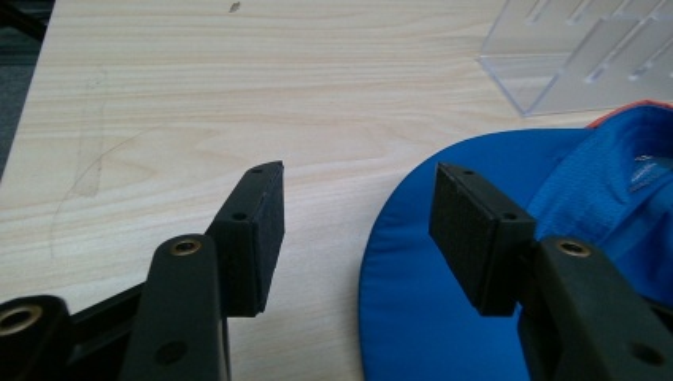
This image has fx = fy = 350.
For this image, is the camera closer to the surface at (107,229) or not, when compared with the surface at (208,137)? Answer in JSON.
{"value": true}
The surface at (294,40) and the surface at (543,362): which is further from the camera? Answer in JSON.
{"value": "surface at (294,40)"}
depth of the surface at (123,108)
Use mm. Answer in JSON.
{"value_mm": 179}
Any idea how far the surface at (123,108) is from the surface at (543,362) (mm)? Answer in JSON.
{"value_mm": 204}
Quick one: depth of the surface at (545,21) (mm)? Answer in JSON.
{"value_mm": 243}
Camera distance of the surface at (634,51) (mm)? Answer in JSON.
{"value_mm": 196}
